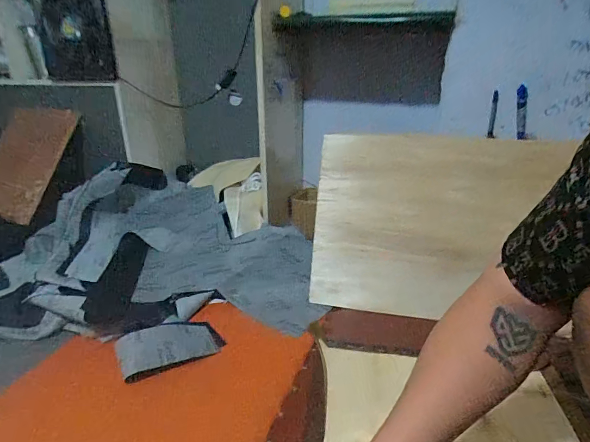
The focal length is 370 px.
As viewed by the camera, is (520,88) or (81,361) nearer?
(81,361)

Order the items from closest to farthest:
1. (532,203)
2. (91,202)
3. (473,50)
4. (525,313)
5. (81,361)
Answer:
(525,313) → (81,361) → (532,203) → (473,50) → (91,202)

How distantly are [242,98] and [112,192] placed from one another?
50.4cm

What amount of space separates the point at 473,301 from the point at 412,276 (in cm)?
49.8

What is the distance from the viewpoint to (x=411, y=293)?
0.86 m

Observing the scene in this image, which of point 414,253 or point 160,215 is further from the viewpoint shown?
point 160,215

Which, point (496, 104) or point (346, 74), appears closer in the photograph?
point (496, 104)

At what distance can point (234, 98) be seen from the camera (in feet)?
3.57

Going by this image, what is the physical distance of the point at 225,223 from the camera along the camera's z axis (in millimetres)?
1100

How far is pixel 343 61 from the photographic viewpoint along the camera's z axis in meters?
1.09

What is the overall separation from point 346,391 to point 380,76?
0.98 metres

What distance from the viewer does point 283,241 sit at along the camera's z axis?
1.05m

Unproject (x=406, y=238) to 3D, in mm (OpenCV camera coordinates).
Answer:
(262, 40, 859)

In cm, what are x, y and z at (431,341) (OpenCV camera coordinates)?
(14.0, 12.5, 37.6)

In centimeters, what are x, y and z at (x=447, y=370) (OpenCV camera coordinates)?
(14.4, 14.1, 34.4)

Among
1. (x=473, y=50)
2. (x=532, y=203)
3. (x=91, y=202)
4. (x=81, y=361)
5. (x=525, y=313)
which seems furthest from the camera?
(x=91, y=202)

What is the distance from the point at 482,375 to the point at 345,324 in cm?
51.1

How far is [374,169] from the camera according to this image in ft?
2.91

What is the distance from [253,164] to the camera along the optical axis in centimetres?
133.0

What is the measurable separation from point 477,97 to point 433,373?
96.7 centimetres

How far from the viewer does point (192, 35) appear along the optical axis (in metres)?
0.71

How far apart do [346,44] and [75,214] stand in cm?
91.9

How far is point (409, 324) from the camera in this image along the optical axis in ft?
2.69
